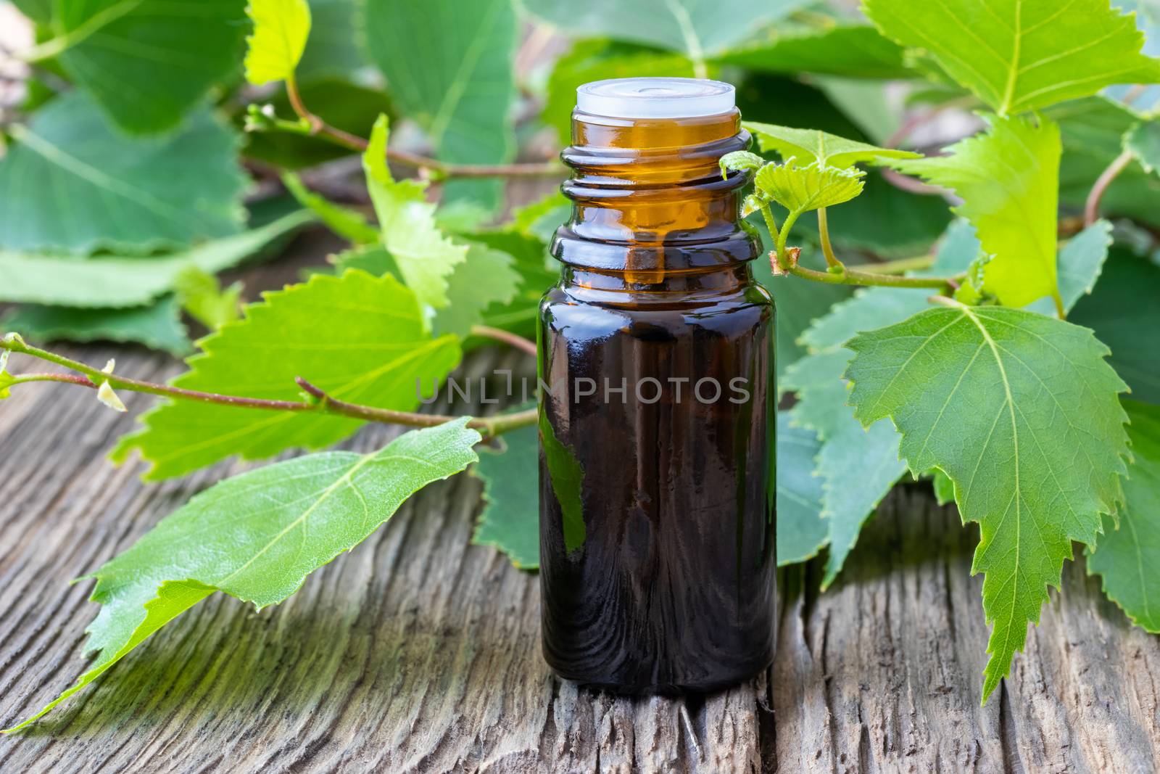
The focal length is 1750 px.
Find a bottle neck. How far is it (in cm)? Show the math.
Position in the image: (653, 197)
Endpoints: (572, 209), (746, 181)
Size in pixels = sqrt((746 - 572)**2 + (209 - 181)**2) = 176 px
Actual size ~ 1.7 cm
Depth = focal length * actual size / size in pixels = 1750 * 1.7 / 176 = 16.9 cm
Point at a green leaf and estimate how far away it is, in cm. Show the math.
Position in the image: (260, 536)
Endpoints: (17, 727), (475, 431)
Size in pixels = sqrt((475 - 17)**2 + (727 - 431)**2) = 545 px
Actual size ~ 5.7 cm
Depth = focal length * actual size / size in pixels = 1750 * 5.7 / 545 = 18.3 cm
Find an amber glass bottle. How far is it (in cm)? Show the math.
Position in the image: (655, 402)
Endpoints: (655, 83), (659, 690)
Size in pixels = sqrt((659 - 655)**2 + (690 - 83)**2) = 607 px
Actual size ~ 5.9 cm
Depth = focal length * actual size / size in pixels = 1750 * 5.9 / 607 = 17.0 cm
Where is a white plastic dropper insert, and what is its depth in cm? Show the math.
Position in the image: (655, 98)
Endpoints: (577, 98), (736, 96)
Size in pixels = sqrt((736 - 577)**2 + (98 - 96)**2) = 159 px
Actual size ~ 1.5 cm
Depth = focal length * actual size / size in pixels = 1750 * 1.5 / 159 = 16.5 cm
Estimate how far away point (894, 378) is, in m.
0.170
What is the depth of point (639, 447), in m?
0.169
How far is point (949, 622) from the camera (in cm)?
19.2
